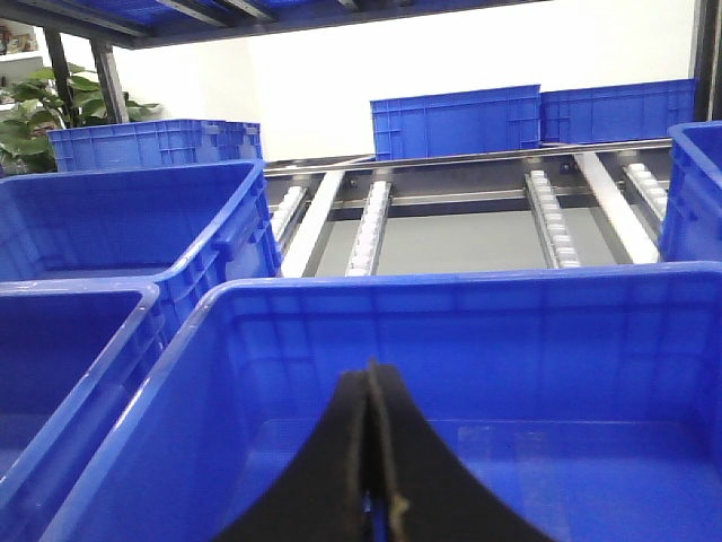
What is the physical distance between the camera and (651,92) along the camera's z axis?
1650mm

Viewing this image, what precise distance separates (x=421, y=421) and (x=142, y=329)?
0.421m

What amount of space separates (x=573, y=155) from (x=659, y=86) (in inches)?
31.67

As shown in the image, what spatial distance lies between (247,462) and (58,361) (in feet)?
0.725

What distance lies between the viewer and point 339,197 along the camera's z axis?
1092 millimetres

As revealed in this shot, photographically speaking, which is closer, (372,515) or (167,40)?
(372,515)

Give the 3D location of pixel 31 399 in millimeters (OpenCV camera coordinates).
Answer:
(-349, 150, 598)

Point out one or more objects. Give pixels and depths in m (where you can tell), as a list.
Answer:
- green plant (28, 119)
- blue crate (451, 306): 0.464 m

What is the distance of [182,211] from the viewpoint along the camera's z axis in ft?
2.738

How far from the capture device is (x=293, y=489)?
0.238 feet

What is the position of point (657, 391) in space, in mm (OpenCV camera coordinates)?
(258, 114, 482)

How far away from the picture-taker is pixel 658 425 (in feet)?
1.628

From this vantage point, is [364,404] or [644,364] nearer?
[364,404]

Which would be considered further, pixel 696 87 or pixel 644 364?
pixel 696 87

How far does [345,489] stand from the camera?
7.2cm

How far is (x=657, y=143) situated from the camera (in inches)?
41.33

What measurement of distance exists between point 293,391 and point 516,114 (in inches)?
43.38

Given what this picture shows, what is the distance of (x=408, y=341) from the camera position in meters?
0.488
